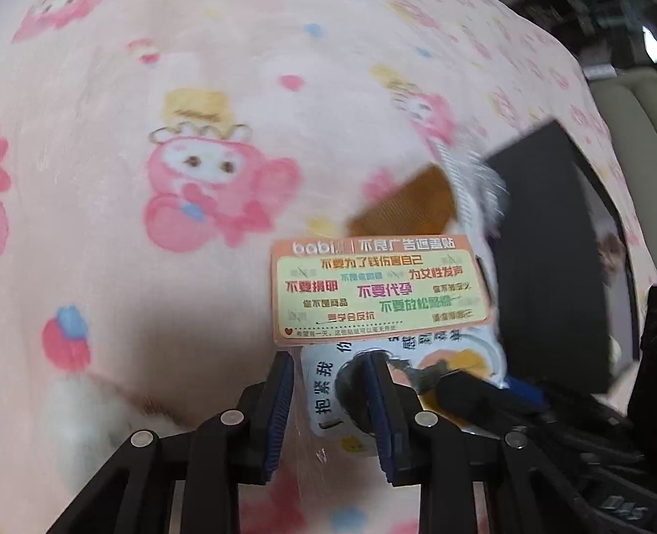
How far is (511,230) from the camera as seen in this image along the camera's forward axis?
8.81 inches

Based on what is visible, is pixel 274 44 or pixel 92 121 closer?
pixel 92 121

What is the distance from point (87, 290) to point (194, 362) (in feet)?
0.20

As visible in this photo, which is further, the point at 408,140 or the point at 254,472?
the point at 408,140

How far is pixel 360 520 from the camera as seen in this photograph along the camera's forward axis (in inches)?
5.16

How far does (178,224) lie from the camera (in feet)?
0.43

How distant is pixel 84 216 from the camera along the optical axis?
0.11 metres

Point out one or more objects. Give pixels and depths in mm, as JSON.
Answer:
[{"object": "orange-and-yellow sticker card", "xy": [379, 288], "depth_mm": 144}, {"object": "sleeved picture card", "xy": [330, 397], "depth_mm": 124}, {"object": "black container", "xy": [547, 259], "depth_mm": 191}, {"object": "pink cartoon-print blanket", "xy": [132, 160], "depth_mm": 124}]

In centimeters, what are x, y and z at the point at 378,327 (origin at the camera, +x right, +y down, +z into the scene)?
(2.3, 2.7, 13.5)

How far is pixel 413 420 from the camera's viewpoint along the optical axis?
0.08 metres

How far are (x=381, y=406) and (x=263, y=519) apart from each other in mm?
101

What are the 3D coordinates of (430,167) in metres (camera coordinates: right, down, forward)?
(0.078, -0.078, 0.217)

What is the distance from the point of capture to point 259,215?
0.489ft

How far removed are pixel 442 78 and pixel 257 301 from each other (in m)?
0.30

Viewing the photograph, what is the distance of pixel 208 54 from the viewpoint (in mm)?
155

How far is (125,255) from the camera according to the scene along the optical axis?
4.54 inches

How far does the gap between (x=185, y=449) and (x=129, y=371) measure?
6.1 cm

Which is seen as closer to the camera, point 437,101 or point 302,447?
point 302,447
